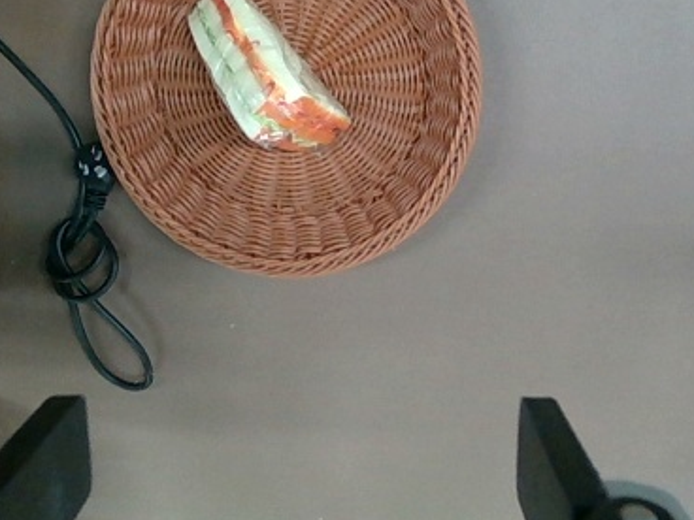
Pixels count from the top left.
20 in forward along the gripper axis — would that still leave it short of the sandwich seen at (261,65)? No.
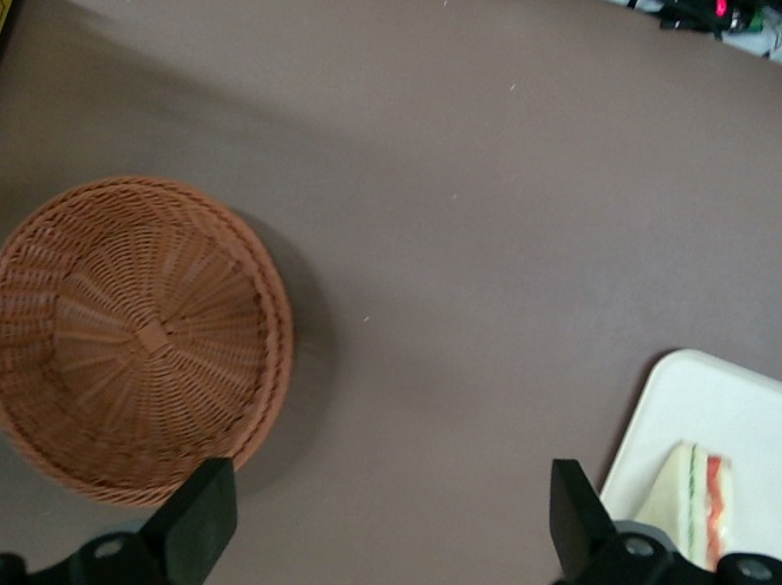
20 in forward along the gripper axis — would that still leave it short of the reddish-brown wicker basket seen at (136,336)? No.
